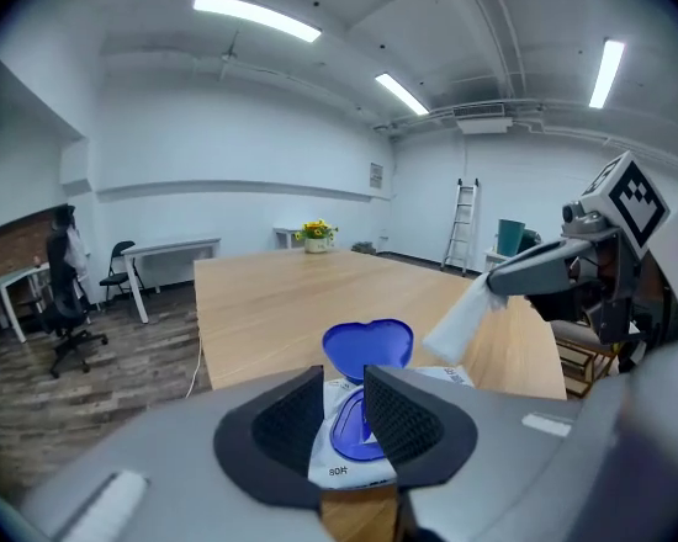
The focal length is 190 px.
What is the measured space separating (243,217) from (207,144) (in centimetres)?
116.4

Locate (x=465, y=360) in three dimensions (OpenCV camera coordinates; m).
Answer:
(0.189, 0.134, 0.229)

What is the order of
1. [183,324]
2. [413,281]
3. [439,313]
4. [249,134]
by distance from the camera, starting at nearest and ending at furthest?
[439,313] → [413,281] → [183,324] → [249,134]

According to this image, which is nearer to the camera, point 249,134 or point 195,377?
point 195,377

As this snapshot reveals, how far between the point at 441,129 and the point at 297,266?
469.6 centimetres

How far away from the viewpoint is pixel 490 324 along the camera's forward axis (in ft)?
1.035

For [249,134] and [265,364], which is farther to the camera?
[249,134]

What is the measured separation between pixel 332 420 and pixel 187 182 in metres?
3.034

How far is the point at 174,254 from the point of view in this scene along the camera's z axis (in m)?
2.102

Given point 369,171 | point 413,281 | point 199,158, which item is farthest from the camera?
point 369,171

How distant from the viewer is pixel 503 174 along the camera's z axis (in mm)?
2563

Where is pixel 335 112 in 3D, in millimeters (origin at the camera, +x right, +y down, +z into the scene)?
(-72, -3042, 2947)

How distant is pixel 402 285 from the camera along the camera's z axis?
1.799 ft

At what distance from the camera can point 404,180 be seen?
4.118 m

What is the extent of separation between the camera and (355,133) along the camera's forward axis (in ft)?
10.986

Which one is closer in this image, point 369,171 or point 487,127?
point 487,127

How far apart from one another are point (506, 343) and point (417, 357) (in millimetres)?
188

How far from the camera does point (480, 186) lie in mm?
2933

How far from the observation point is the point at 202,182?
2.100 metres

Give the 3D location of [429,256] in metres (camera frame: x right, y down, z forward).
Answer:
(2.033, -0.327, 3.912)

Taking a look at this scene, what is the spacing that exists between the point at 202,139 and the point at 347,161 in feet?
8.353

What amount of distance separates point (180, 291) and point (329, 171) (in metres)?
3.154

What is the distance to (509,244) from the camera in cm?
114.5
